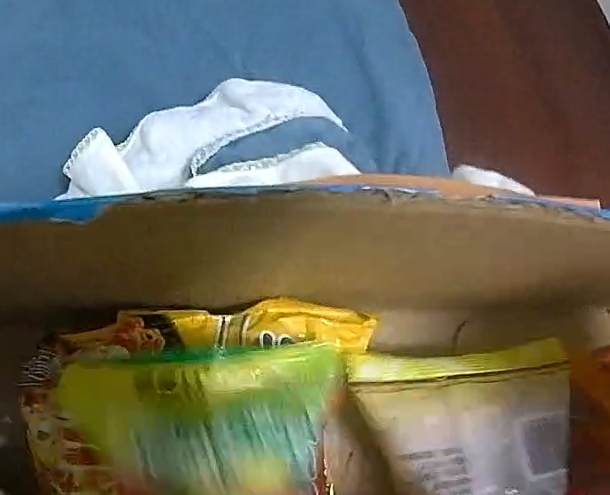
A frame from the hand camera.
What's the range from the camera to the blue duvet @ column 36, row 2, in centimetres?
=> 58.5
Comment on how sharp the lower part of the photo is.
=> The lower part is blurry, with the packets' printing too smeared to read clearly.
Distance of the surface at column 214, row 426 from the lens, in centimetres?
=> 13.1
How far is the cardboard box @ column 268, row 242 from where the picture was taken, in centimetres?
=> 10.7
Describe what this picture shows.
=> Colorful plastic packets sit in a cardboard box, with white cloth on a blue fabric surface behind it.
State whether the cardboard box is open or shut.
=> Open
